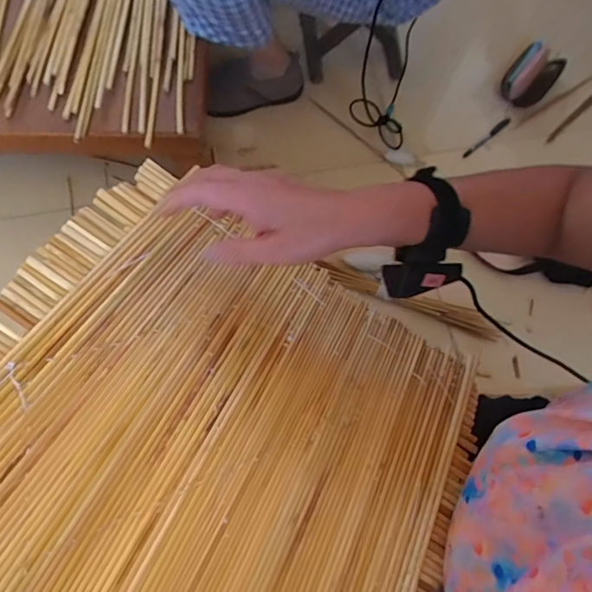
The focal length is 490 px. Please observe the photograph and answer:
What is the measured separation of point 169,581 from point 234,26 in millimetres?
744

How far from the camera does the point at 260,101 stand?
1.002 meters

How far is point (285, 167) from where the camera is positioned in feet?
3.358

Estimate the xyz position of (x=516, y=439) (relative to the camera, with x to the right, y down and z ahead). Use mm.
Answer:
(160, 104, 352)

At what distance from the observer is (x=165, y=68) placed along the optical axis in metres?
0.745

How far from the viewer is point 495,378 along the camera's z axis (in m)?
0.888

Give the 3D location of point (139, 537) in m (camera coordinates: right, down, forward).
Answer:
(-0.101, 0.156, 0.314)

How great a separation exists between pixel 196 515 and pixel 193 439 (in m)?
0.052

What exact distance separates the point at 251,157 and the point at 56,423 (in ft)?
2.576

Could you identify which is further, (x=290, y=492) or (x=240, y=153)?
(x=240, y=153)

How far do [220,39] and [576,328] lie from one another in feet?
2.687

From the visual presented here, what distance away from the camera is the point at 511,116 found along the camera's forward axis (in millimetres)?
1077

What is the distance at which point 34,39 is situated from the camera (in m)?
0.740

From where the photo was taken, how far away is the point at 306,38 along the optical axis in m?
1.019

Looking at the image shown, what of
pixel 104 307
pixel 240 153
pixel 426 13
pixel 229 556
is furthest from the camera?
pixel 240 153

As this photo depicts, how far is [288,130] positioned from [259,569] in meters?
0.842

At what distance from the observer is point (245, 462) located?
0.368 meters

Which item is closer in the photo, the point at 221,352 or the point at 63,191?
the point at 221,352

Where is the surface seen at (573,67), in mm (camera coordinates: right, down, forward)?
(622, -513, 1089)

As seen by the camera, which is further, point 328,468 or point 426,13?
point 426,13

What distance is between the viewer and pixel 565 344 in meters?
0.911

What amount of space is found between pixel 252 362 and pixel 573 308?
76.6 centimetres

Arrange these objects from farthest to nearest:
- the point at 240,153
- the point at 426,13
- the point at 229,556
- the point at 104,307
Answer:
the point at 240,153, the point at 426,13, the point at 104,307, the point at 229,556
